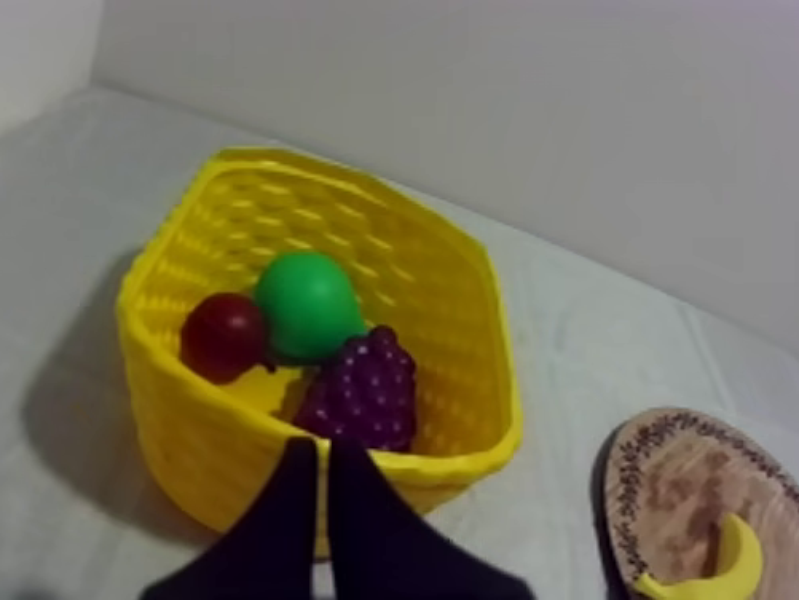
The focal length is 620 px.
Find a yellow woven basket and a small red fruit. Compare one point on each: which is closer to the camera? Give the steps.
Yellow woven basket: at (273, 203), depth ≈ 39.8 cm
Small red fruit: at (225, 332), depth ≈ 33.9 cm
Comparison: 33.9 < 39.8
Closer: small red fruit
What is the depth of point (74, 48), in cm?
57.0
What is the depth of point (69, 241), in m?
0.428
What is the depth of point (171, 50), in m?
0.605
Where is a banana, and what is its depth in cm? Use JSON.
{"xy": [739, 565], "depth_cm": 30.3}
